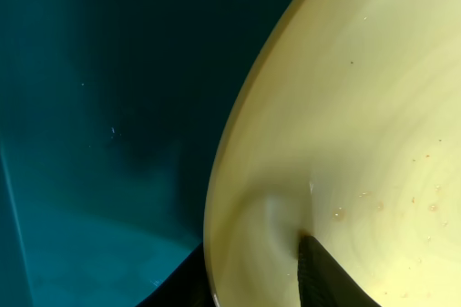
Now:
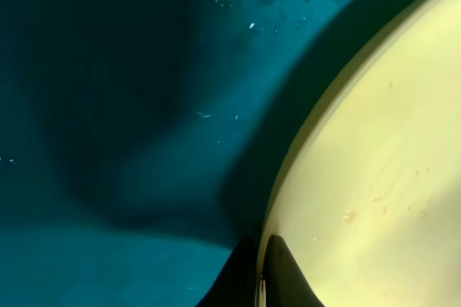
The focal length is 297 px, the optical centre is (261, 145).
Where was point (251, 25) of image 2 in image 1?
moved
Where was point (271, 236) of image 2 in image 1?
on the gripper
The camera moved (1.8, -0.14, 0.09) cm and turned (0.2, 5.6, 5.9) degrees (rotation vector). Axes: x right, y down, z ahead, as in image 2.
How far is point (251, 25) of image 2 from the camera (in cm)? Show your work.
Match in image 1: it moved, so can't triangulate
Depth ~ 7.0 cm
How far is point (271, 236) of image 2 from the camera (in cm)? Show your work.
Match in image 1: it moves with the camera, so can't triangulate
Depth ~ 9.0 cm
